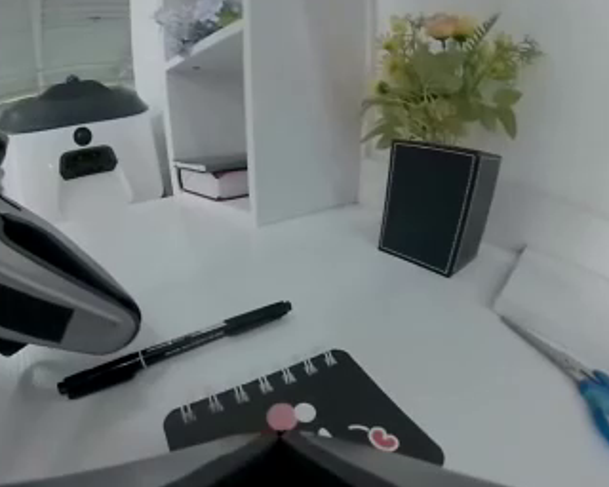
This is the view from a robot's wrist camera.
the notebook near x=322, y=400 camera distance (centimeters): 13
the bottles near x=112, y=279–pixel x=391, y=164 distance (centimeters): not in frame
